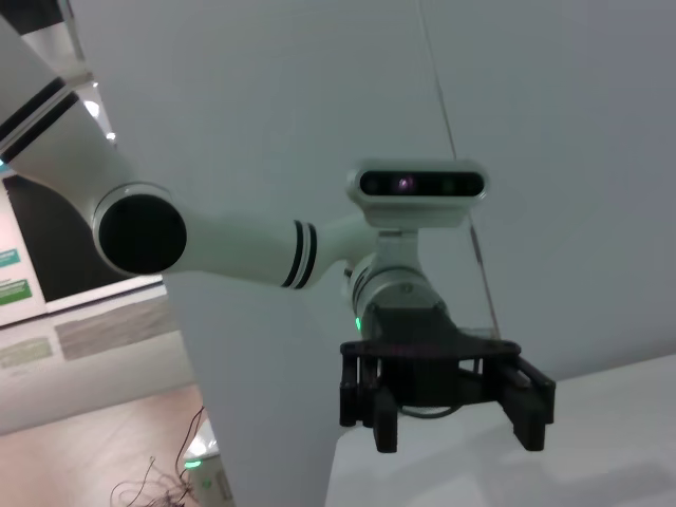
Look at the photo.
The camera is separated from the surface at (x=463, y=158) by 0.698 meters.
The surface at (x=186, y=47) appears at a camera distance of 0.674 meters.
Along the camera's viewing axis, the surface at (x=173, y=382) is 2.767 meters out.
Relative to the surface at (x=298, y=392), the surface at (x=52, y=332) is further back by 2.803 meters.
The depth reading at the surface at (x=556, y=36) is 0.667 meters.
